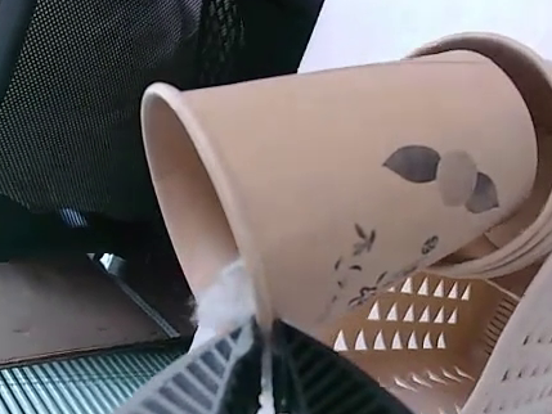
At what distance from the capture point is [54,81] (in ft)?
1.84

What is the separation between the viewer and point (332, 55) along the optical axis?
44.4cm

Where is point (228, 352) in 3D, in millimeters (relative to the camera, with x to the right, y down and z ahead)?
(-10, 30, 119)

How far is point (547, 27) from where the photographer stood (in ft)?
1.14

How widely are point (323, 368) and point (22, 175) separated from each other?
567mm

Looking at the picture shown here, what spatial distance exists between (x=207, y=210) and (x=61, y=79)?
435mm

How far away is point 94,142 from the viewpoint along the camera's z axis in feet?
2.08

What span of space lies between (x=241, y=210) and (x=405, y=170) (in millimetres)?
47

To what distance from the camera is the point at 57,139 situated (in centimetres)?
60.5

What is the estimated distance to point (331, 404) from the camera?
0.10m

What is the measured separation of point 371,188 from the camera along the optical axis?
0.14 m

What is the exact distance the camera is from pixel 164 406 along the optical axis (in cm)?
10.3

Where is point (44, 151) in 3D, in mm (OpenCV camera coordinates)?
(-236, -57, 606)

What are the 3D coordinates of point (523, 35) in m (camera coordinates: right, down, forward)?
(0.149, -0.103, 0.356)

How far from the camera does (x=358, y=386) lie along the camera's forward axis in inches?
4.29
